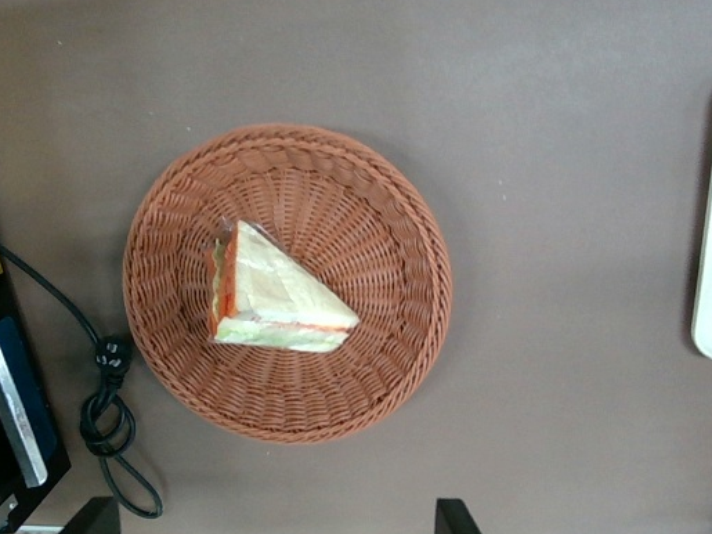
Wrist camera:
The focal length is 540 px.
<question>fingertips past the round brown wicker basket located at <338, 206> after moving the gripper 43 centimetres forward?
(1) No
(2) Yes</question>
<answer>(2)</answer>
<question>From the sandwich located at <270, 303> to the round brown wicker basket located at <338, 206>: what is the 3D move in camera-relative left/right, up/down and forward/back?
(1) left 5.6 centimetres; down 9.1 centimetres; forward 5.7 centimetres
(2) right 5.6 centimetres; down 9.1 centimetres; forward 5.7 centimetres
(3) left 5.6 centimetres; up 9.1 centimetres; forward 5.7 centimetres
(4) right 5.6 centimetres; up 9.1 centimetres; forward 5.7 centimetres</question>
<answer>(4)</answer>
